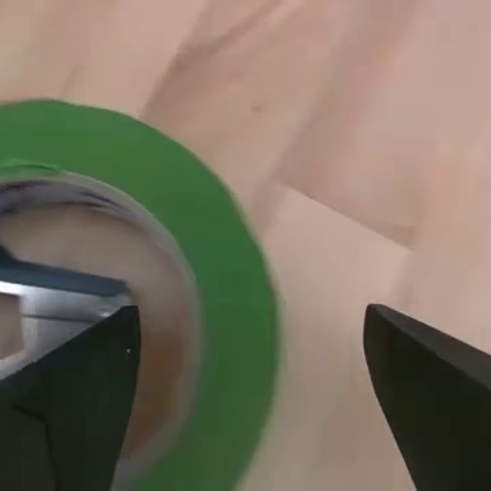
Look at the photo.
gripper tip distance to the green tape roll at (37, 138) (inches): 2.8
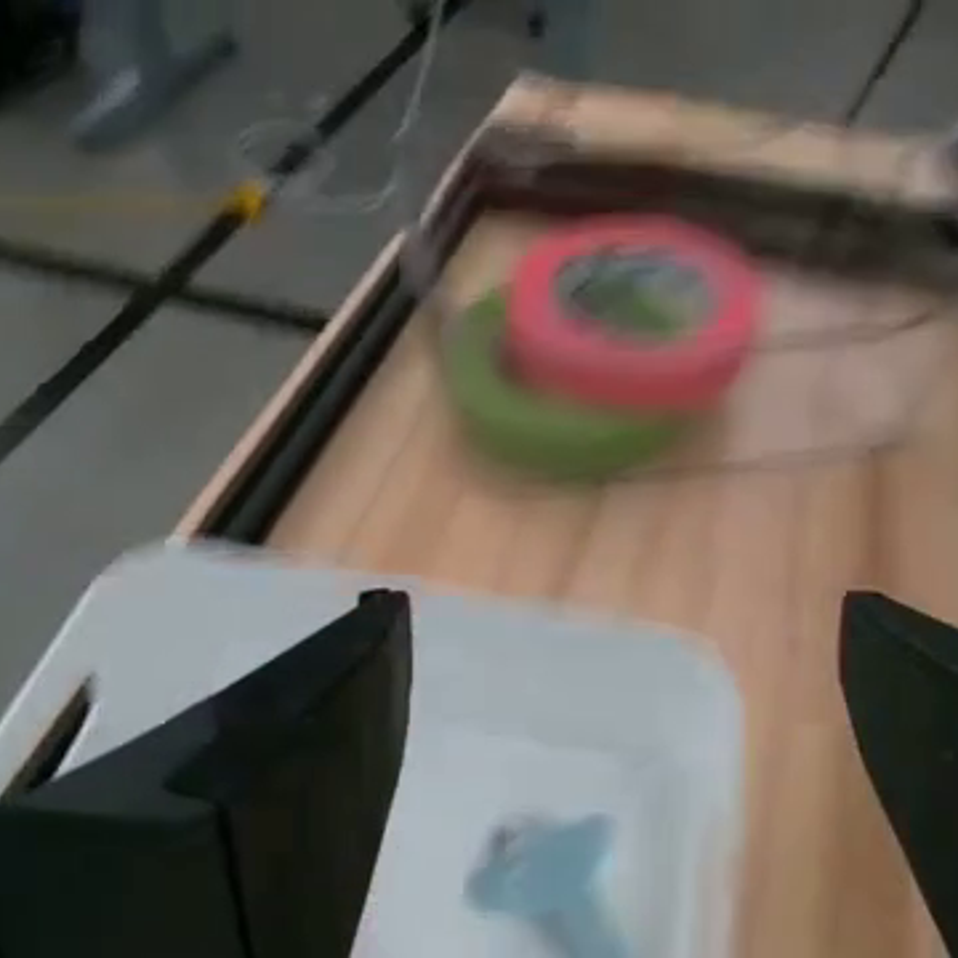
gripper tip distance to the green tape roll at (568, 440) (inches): 10.9
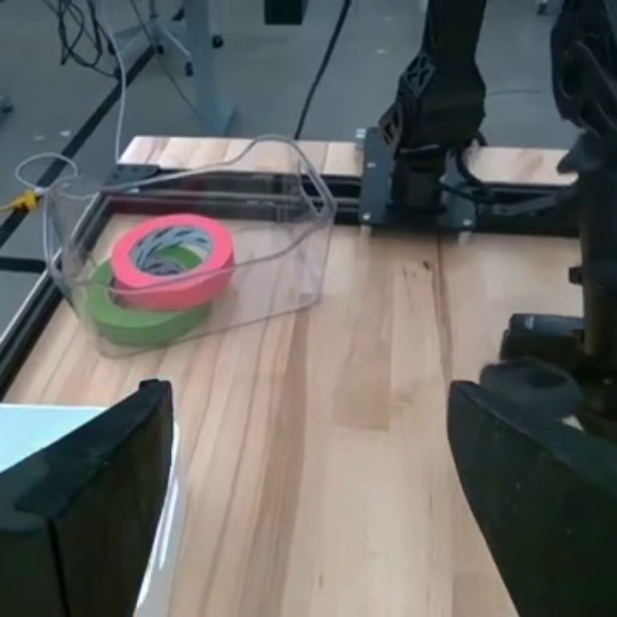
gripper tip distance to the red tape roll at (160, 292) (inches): 16.3
